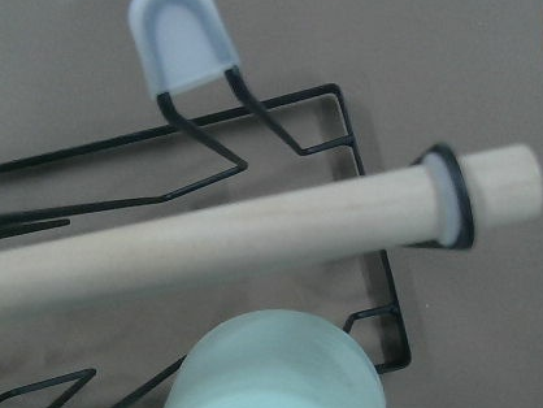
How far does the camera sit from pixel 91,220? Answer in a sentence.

Pixel 91,220 appears at a camera distance of 28.6 cm.

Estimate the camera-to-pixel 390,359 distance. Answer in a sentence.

The z-distance from the camera to pixel 390,359 is 27.8 cm.

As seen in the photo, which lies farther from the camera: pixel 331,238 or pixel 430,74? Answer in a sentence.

Of pixel 331,238 and pixel 430,74, the one with the larger depth is pixel 430,74.

